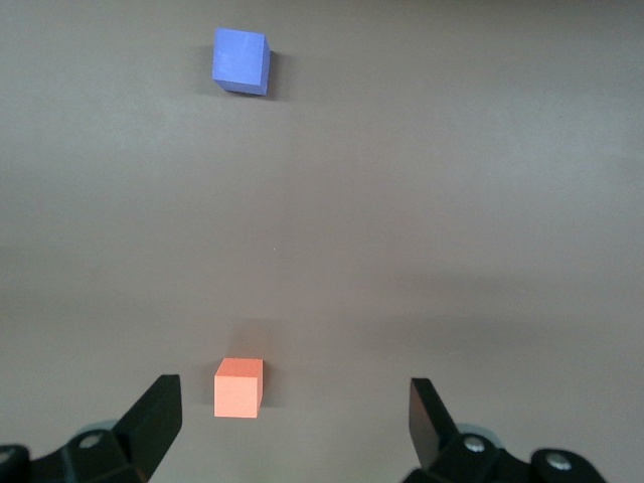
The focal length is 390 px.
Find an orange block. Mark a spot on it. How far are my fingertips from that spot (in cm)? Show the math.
Where the fingertips would meet: pixel (298, 384), depth ≈ 16.4 cm
Orange block: pixel (238, 388), depth ≈ 55.1 cm
Forward = object depth - fingertip depth = 55.1 - 16.4 = 38.7 cm
Right of the fingertips ≈ -11.1 cm
Down from the fingertips ≈ 14.7 cm
Distance = √(forward² + right² + down²) = √(38.7² + (-11.1)² + 14.7²) = 42.9 cm
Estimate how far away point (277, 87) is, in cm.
53.3
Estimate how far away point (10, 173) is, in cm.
54.2
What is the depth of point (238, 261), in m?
0.573
